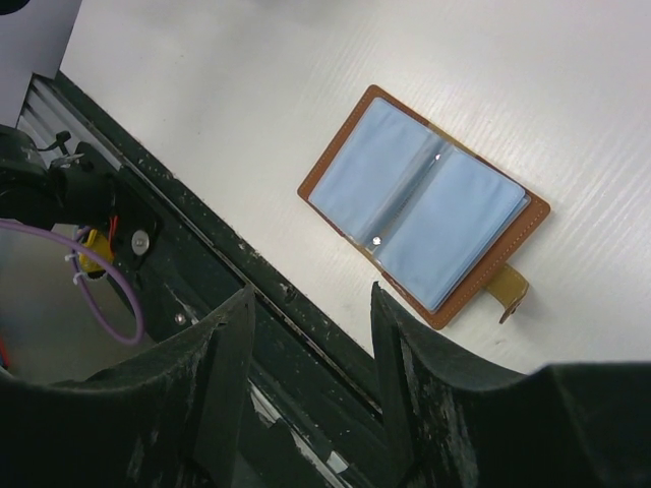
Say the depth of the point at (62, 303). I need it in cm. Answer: Approximately 52.9 cm.
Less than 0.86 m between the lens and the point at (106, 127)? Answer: yep
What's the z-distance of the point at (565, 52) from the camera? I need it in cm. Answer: Roughly 23.8 cm.
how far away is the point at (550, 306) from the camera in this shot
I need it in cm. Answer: The depth is 23.8 cm.
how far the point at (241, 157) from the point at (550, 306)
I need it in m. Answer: The distance is about 0.280 m.
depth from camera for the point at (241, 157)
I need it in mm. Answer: Its depth is about 372 mm.
